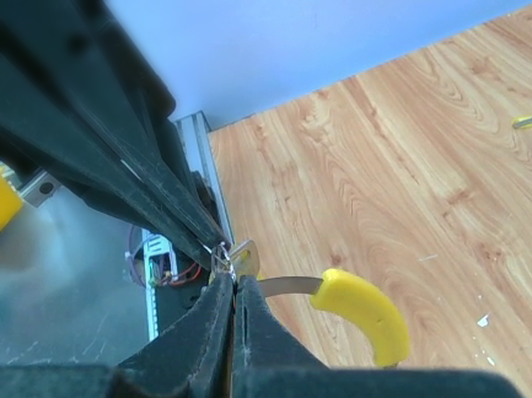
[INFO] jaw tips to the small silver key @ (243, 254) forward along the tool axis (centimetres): 2.0
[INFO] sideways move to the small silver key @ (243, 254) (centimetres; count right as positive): 0.2
